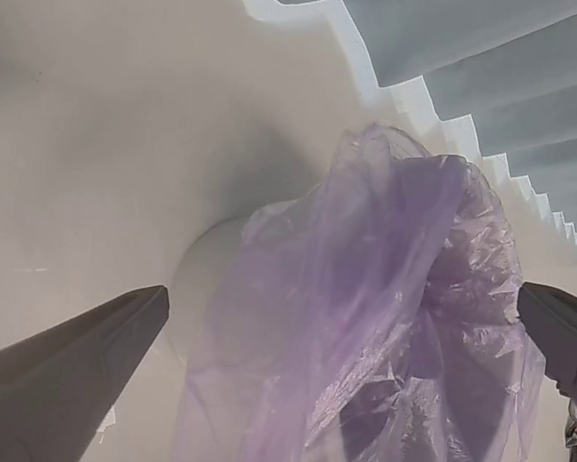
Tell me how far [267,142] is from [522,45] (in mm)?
405

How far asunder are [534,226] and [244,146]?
0.992 meters

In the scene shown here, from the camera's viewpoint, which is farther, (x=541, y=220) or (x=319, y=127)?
(x=541, y=220)

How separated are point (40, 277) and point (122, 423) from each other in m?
0.144

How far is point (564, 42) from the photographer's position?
1.293ft

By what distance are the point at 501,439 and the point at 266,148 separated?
359 mm

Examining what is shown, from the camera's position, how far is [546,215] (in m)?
1.096

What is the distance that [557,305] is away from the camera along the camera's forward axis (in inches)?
3.06

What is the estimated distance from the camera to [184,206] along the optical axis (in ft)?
1.202

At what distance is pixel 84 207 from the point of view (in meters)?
0.309

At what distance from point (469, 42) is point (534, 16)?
0.090 m

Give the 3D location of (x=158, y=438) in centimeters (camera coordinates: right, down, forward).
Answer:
(-12.1, 19.8, 34.3)

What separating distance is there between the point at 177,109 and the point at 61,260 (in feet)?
0.579

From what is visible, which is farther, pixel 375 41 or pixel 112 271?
pixel 375 41

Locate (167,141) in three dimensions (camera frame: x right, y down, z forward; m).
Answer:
(-0.119, -0.082, 0.353)

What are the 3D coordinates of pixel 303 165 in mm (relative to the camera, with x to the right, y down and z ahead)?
(18, -80, 464)

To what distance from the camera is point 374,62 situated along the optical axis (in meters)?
0.497

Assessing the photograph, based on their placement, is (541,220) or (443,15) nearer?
(443,15)

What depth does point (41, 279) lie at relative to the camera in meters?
0.288

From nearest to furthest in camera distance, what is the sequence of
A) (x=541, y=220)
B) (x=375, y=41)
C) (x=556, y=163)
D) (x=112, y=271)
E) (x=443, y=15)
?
(x=112, y=271) → (x=443, y=15) → (x=375, y=41) → (x=556, y=163) → (x=541, y=220)

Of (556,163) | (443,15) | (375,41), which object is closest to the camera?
(443,15)

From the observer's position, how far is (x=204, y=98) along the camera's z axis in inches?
14.74

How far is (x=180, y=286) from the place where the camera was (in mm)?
364
